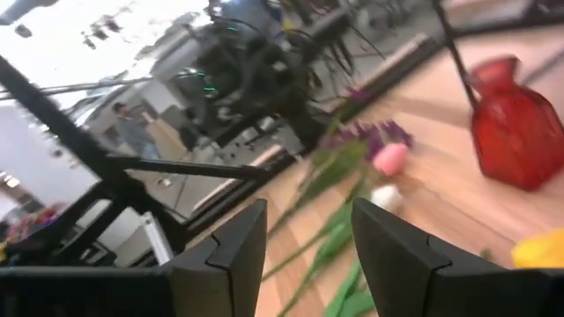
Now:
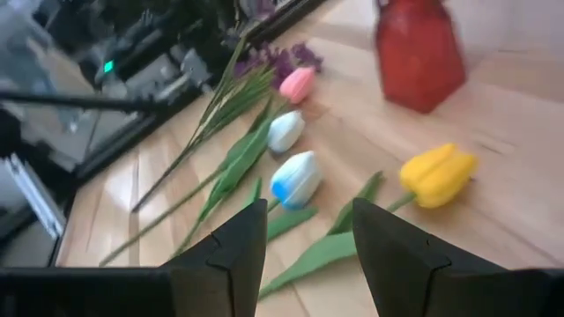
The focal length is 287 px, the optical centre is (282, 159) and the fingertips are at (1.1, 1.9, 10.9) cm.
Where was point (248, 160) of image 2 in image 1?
[348, 229]
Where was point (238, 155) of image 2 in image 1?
[338, 223]
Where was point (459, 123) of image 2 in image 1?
out of view
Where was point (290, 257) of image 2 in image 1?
out of view
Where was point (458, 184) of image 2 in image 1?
out of view
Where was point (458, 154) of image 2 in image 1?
out of view
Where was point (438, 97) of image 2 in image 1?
[542, 175]
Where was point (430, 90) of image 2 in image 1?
[533, 169]
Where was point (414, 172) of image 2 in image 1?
[530, 254]
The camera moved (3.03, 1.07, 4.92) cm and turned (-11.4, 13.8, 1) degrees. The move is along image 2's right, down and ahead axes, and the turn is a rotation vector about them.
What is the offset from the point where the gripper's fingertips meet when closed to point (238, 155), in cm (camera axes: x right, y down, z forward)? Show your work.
Same point in image 1: (338, 223)
Lens distortion: small
With the camera's turn undone = (338, 223) rotated by (11.4, -13.8, -1) degrees = (268, 164)
Disparity in x = 268 - 238 = 30 px
Pixels from centre = 268 - 282 = -14 px
Depth = (focal length * move right - pixels from centre * move ahead) / disparity = (287 * 3.03 - (-14) * 4.92) / 30 = (869.61 - (-68.88)) / 30 = 938.49 / 30 = 31.3 cm
Right of the camera = (x - centre x) * depth / focal length = (238 - 282) * 31.3 / 287 = -4.8 cm
Down from the camera = (y - centre y) * depth / focal length = (155 - 159) * 31.3 / 287 = -0.4 cm
From the fingertips = (right, down, depth) - fingertips = (-4.8, -0.4, 31.3) - (1.1, 1.9, 10.9) = (-5.9, -2.3, 20.4) cm
Between the fingers? no
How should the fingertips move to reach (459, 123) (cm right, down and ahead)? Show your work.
Same point in image 1: out of view, so can't triangulate
Depth by eye ≈ 21.9 cm
Right of the camera ≈ 13.7 cm
Down from the camera ≈ -2.8 cm
From the fingertips = (right, down, depth) - fingertips = (13.7, -2.8, 21.9) - (1.1, 1.9, 10.9) = (12.6, -4.7, 11.0) cm
Between the fingers? no
